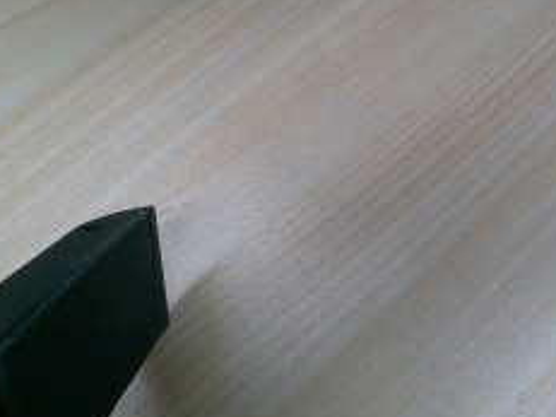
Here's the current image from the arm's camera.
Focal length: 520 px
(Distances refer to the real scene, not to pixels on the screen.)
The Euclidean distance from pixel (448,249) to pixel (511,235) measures 13 mm.
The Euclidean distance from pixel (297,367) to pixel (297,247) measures 24 mm.
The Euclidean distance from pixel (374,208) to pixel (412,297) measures 20 mm.
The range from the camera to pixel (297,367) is 98 mm.
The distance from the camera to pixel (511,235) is 101 mm.
